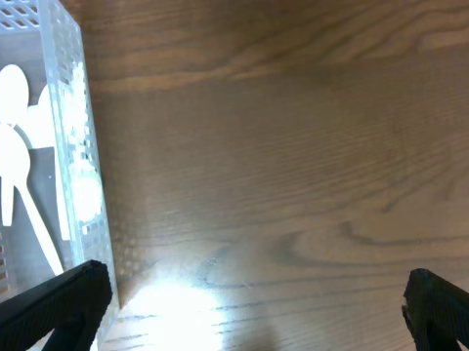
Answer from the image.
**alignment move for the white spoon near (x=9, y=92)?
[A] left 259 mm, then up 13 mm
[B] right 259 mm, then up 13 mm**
[A]

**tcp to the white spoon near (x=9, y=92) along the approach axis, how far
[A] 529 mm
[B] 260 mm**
[B]

